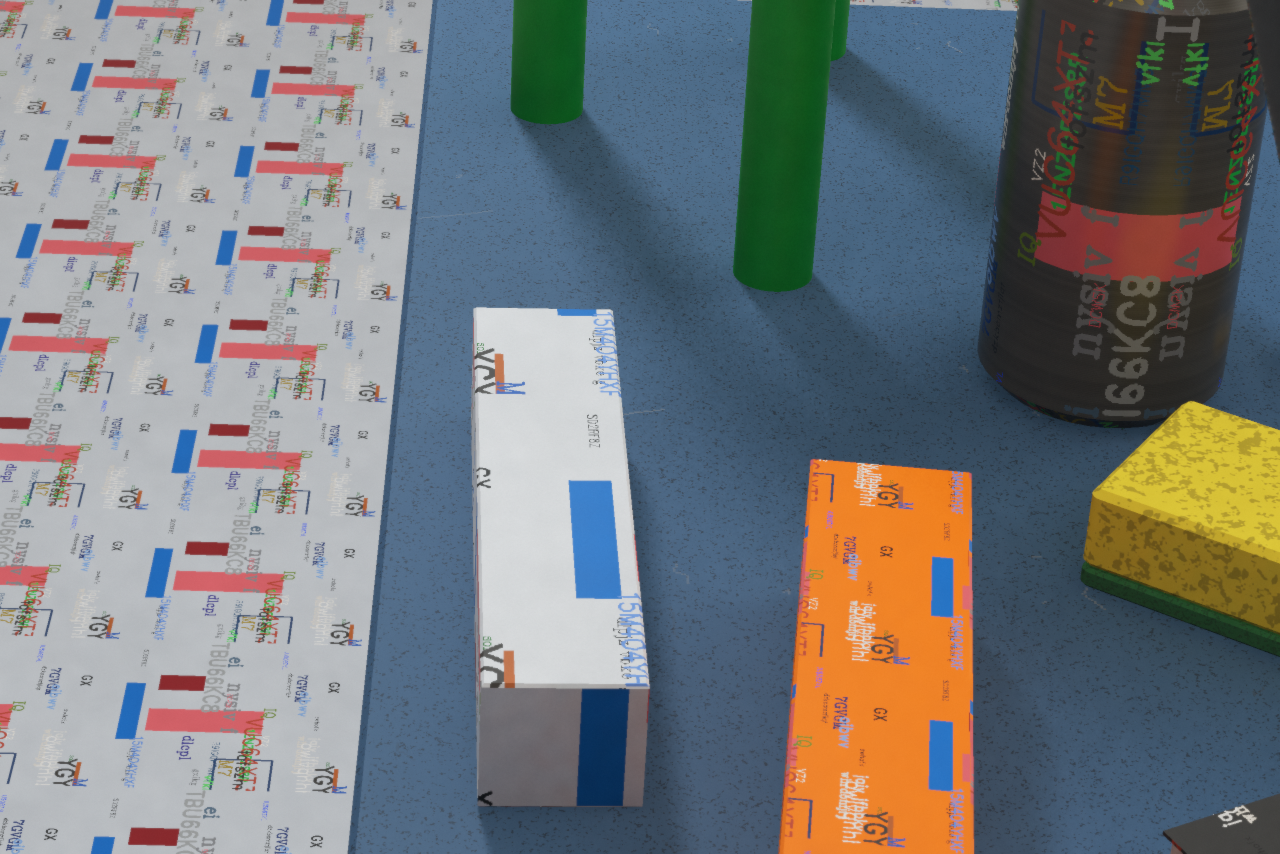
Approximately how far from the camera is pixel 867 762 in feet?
2.324

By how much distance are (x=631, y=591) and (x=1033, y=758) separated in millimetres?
109

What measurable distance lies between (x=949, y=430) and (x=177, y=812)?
4.336ft

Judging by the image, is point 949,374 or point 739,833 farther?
point 949,374

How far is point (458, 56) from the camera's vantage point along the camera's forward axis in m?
1.133

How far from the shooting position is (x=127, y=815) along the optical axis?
2146 millimetres

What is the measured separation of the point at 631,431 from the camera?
91.3cm

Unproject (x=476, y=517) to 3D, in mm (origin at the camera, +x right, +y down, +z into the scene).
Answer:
(-42, 23, 816)

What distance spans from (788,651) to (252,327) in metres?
1.960

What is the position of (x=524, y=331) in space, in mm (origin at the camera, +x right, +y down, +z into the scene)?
(-32, -27, 886)

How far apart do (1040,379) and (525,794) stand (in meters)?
0.242

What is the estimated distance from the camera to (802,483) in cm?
89.2

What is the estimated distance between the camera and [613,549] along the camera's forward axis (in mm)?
791

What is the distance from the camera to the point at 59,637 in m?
2.323

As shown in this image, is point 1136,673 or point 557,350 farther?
point 557,350

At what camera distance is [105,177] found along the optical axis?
2974 mm
